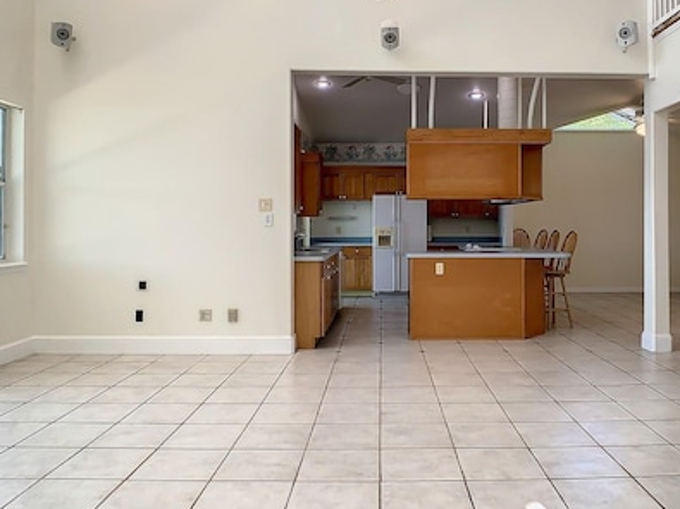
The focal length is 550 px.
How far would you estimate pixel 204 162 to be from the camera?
5.02 meters

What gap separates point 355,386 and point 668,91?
3577 millimetres

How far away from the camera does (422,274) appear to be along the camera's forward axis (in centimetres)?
556

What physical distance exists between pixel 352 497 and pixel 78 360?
3.47 metres

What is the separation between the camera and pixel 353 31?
4.83 meters

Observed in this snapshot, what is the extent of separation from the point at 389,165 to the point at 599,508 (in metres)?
7.93

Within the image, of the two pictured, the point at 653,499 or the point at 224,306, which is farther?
the point at 224,306

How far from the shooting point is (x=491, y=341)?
17.7 feet

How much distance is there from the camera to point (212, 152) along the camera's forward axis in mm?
5006

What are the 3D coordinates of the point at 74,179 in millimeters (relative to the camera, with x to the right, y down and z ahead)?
(-2281, -671, 5155)

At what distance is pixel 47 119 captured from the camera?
5124 millimetres

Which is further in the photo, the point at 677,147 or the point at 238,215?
the point at 677,147

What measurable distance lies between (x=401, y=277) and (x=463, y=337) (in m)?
3.79

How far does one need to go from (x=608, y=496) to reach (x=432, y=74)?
3736 mm

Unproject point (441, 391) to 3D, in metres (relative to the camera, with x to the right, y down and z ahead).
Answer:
(0.71, 0.93, 3.78)

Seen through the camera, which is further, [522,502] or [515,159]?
[515,159]

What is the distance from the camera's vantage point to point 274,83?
4913 millimetres

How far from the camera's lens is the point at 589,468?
2.47 metres

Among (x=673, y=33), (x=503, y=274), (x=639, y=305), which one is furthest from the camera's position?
(x=639, y=305)

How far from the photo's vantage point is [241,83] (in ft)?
16.2

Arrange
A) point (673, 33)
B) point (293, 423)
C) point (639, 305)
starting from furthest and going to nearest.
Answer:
point (639, 305)
point (673, 33)
point (293, 423)

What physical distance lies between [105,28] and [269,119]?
1.63 meters

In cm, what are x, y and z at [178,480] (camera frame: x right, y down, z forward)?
(-69, 98, 260)
